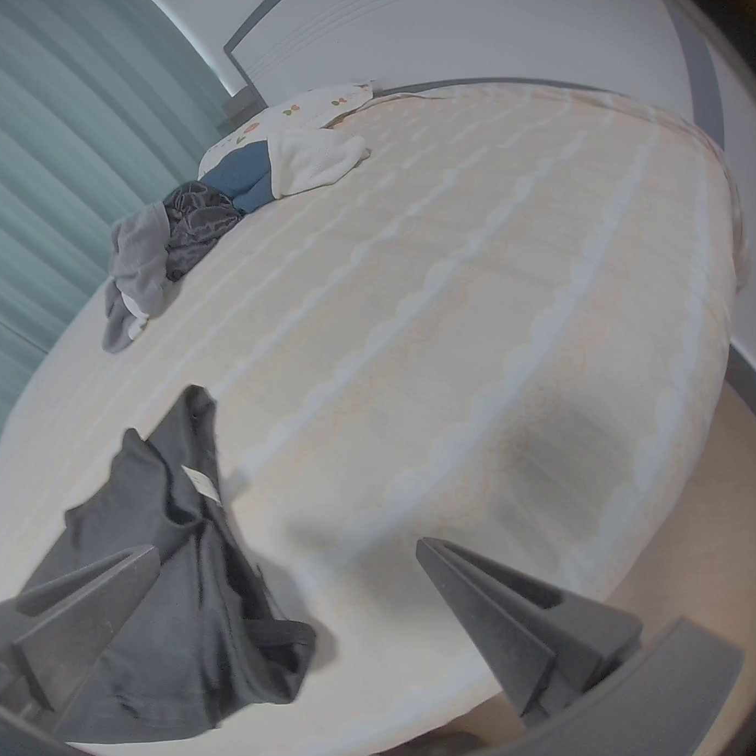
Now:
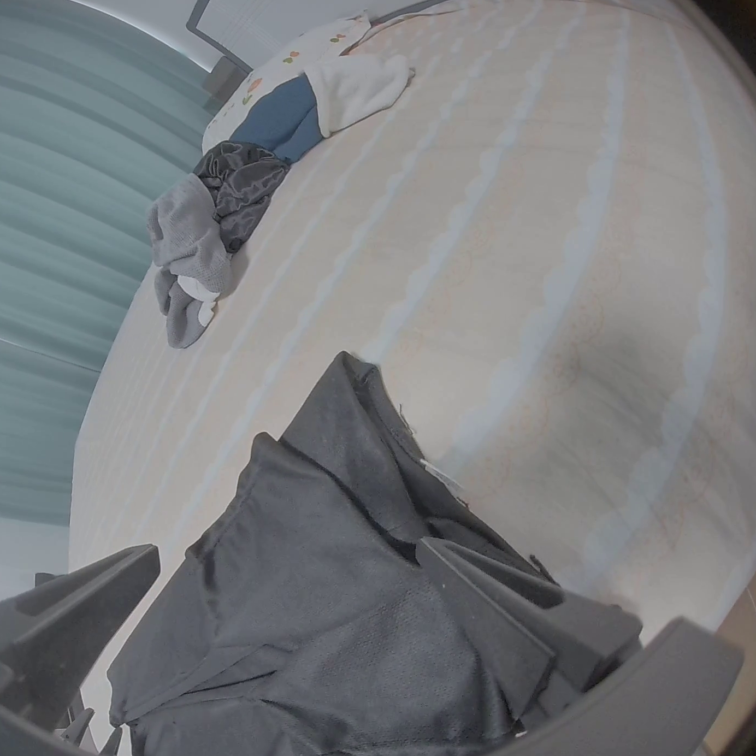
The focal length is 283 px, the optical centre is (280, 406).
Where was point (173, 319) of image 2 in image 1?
[111, 326]
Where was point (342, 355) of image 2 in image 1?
[192, 387]
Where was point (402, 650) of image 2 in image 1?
[165, 610]
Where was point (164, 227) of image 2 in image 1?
[120, 245]
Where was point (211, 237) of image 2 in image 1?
[154, 265]
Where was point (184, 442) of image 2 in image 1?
[88, 434]
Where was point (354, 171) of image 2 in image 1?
[274, 239]
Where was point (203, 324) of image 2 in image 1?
[131, 337]
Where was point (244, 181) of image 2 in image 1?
[200, 221]
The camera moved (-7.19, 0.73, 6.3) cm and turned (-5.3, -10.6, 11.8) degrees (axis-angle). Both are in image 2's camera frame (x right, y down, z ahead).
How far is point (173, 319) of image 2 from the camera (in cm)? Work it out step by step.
Same point in image 1: (111, 326)
Lens distortion: too large to triangulate
Depth by eye: about 40.7 cm
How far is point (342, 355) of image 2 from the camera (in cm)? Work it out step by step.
Same point in image 1: (192, 387)
Lens distortion: small
Without the rotation = (192, 387) rotated by (5.3, 10.6, -11.8) degrees = (242, 374)
Parallax in x = 242 - 342 = -100 px
Pixels from centre = 242 - 280 = -38 px
Depth = (focal length * move right - pixels from centre * move ahead) / parallax = (283 * (-7.19) - (-38) * 6.3) / (-100) = (-2034.77 - (-239.4)) / (-100) = -1795.37 / (-100) = 18.0 cm
